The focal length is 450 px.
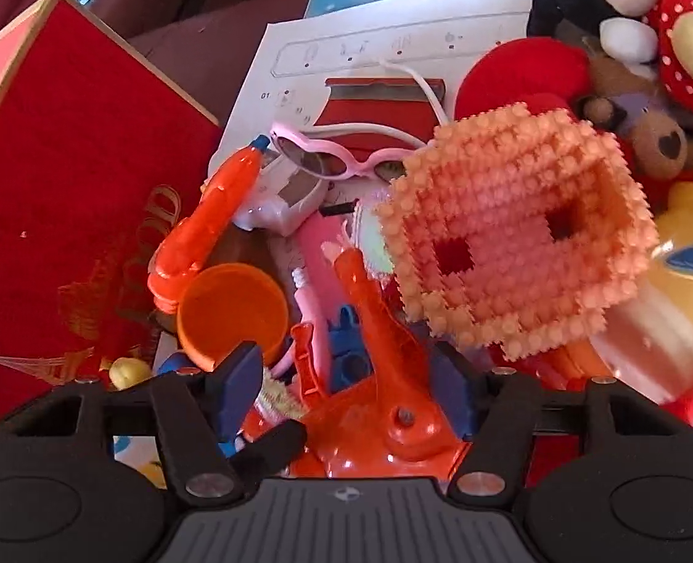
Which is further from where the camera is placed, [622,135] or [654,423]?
[622,135]

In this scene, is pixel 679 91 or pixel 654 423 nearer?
pixel 654 423

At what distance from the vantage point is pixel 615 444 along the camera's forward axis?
0.063 metres

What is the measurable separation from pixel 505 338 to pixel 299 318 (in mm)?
154

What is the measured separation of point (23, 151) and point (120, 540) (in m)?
0.283

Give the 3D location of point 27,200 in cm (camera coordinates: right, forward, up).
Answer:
(-20.7, 24.4, 4.8)

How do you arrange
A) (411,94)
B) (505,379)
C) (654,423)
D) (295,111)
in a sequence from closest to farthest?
(654,423), (505,379), (411,94), (295,111)

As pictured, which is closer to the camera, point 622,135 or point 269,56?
point 622,135

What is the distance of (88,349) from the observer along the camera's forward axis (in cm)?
30.6

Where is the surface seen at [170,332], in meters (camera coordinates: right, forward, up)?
(-0.136, 0.338, -0.041)

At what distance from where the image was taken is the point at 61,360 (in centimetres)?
28.5

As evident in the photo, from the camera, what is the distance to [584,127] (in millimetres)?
139

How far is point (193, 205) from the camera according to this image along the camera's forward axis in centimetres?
38.1

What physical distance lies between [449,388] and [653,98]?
0.195 m

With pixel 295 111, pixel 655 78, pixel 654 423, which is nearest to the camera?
pixel 654 423

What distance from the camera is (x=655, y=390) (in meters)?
0.146

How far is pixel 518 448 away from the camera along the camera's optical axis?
0.067m

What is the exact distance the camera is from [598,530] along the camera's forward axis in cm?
4.6

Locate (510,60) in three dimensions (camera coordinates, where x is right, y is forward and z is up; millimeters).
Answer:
(87, 211, 115)

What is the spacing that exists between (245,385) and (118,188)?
0.260 metres

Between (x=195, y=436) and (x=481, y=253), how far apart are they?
0.121 metres

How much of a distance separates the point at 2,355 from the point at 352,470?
0.242 meters

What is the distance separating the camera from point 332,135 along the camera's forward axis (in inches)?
11.07
